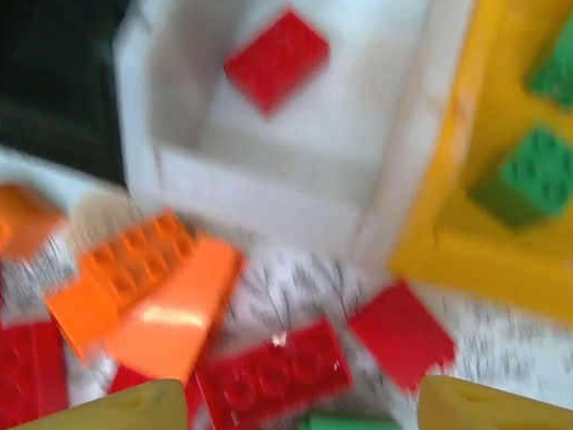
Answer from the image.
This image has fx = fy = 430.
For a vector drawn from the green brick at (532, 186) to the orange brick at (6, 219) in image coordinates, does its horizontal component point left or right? left
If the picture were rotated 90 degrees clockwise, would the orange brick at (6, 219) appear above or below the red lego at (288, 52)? above
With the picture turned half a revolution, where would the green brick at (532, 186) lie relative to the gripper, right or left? left
